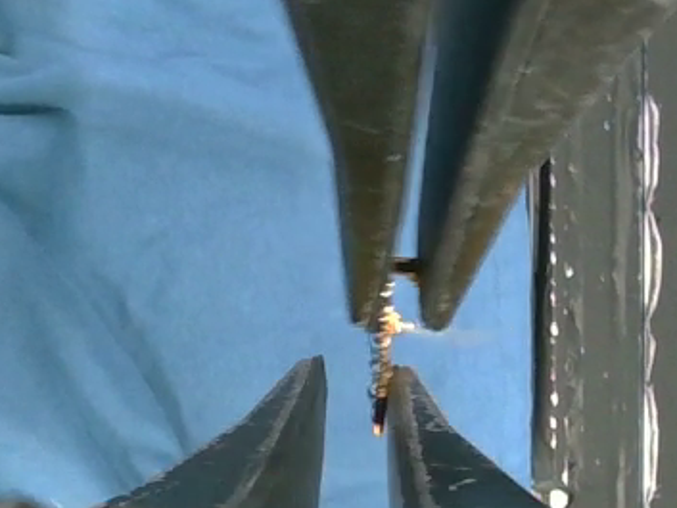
Depth check: which is nearer the camera, the point at (267, 445) or the point at (277, 353)? The point at (267, 445)
From the camera, how far is the point at (507, 175)? [inches] 3.9 in
How much distance separates the camera from the point at (363, 336)? [inches] 14.2 in
Judge whether the point at (426, 382) lies more than 20 in away from the camera. Reply YES or NO. NO
